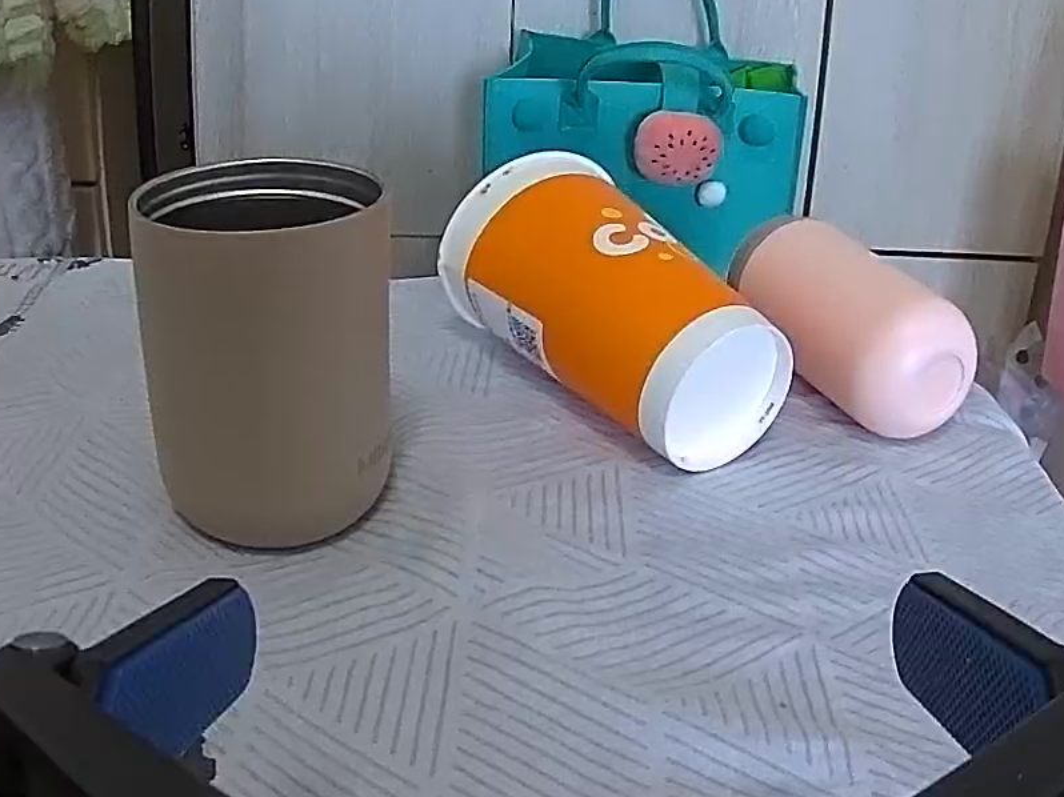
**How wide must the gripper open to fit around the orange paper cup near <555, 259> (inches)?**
I'd estimate 2.6 inches.

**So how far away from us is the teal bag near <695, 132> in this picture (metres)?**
It's roughly 0.838 metres from the lens.

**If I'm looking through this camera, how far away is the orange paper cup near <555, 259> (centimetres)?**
Its depth is about 36.2 centimetres.

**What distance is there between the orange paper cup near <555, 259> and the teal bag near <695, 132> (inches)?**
Just about 20.3 inches.

